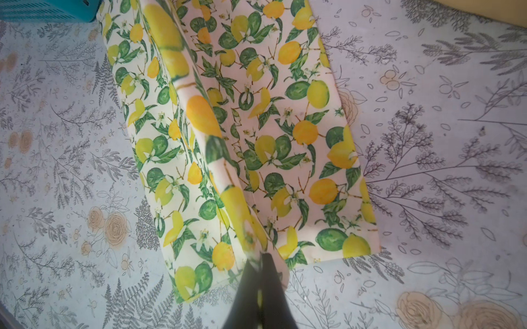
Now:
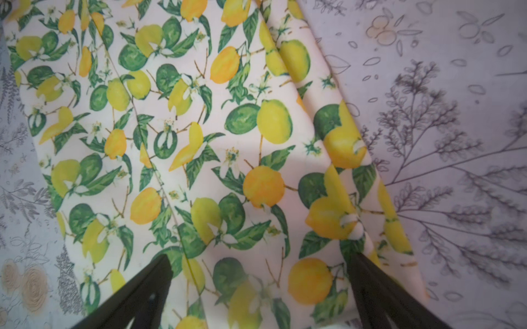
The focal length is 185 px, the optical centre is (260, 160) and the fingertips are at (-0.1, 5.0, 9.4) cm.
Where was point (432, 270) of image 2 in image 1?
[404, 235]
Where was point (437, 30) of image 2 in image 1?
[426, 85]
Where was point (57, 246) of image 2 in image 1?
[137, 200]
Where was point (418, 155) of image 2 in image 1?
[405, 163]
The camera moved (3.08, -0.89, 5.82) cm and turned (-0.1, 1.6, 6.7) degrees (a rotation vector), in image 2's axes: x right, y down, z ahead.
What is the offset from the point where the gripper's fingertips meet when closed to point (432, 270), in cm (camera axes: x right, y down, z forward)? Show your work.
Match in image 1: (404, 235)
Lens distortion: small
Without the rotation = (404, 235) rotated by (0.1, -1.6, -6.7) degrees = (403, 216)
Shift in y = 216 - 270 = -54 px
Pixels from centre = 216 - 160 = 56 px
Depth = (focal length · move down - pixels from centre · move ahead) / shift = (185 · (-0.89) - 56 · 5.82) / (-54) = (-164.65 - 325.92) / (-54) = -490.57 / (-54) = 9.1 cm
Right of the camera ≈ 8.5 cm
Down from the camera ≈ 5.1 cm
Offset = (right, down, depth) - fingertips = (8.5, 5.1, 9.1) - (-0.1, 5.0, 9.4) = (8.6, 0.1, -0.3) cm
Between the fingers? no
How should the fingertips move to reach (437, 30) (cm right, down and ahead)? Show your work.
Match in image 1: (426, 85)
Lens distortion: small
Without the rotation = (426, 85) rotated by (0.1, -1.6, -6.7) degrees = (407, 68)
Shift in y = 68 - 30 = 38 px
Pixels from centre = 68 - 160 = -92 px
Depth = (focal length · move down - pixels from centre · move ahead) / shift = (185 · (-0.89) - (-92) · 5.82) / 38 = (-164.65 - (-535.44)) / 38 = 370.79 / 38 = 9.8 cm
Right of the camera ≈ 9.4 cm
Down from the camera ≈ -6.4 cm
Offset = (right, down, depth) - fingertips = (9.4, -6.4, 9.8) - (-0.1, 5.0, 9.4) = (9.5, -11.4, 0.4) cm
Between the fingers? no
